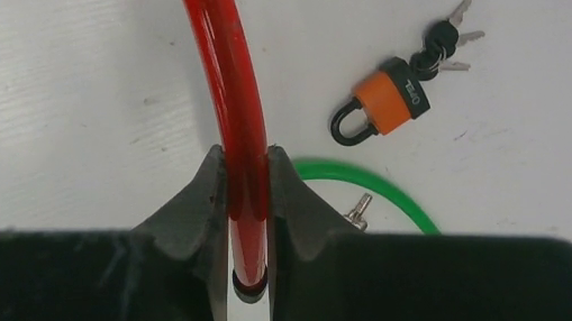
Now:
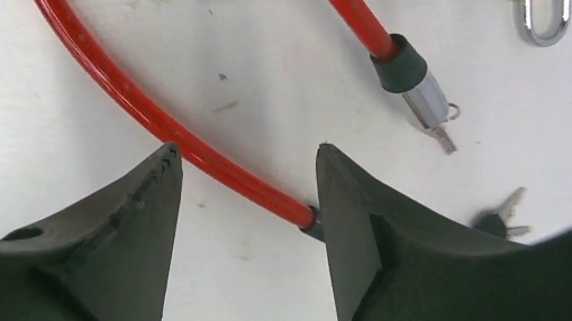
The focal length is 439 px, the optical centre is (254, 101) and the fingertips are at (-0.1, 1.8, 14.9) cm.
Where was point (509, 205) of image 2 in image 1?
[459, 12]
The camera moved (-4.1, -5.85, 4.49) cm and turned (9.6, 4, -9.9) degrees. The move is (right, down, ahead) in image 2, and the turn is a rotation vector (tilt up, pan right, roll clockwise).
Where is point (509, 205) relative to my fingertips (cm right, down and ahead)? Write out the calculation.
Same point in image 1: (459, 12)
Lens distortion: small
Corrected for the turn = (459, 12) rotated by (-9.6, -4, 9.9) degrees = (426, 120)
Disparity in y = 120 − 205 = -85 px
Pixels from centre = 120 − 101 = 19 px
Depth = (focal length × move down − pixels from centre × move ahead) / disparity = (439 × (-5.85) − 19 × 4.49) / (-85) = (-2568.15 − 85.31) / (-85) = -2653.46 / (-85) = 31.2 cm
Right of the camera ≈ 18.3 cm
Down from the camera ≈ 7.5 cm
Offset = (right, down, depth) − fingertips = (18.3, 7.5, 31.2) − (-0.1, 1.8, 14.9) = (18.4, 5.7, 16.3) cm
Would closing now pinch that exact spot? no
